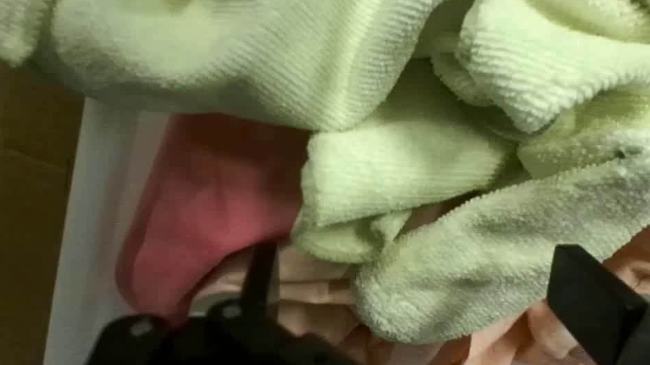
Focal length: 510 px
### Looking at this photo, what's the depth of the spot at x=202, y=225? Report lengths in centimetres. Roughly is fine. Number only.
22

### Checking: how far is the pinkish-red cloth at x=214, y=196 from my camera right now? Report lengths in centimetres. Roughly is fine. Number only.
22

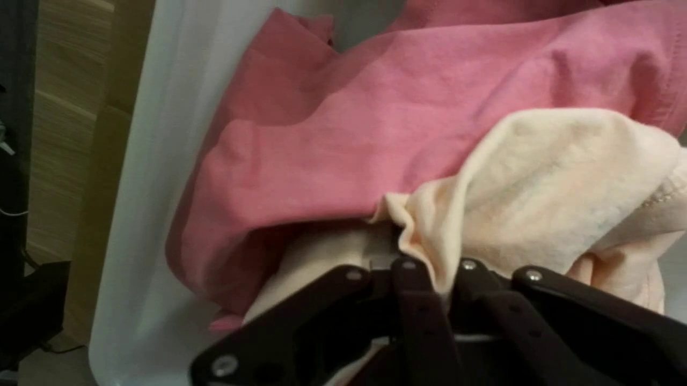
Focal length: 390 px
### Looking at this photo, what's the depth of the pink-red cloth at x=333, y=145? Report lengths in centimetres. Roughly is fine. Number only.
16

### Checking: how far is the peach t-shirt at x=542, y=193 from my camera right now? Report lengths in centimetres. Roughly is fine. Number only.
15

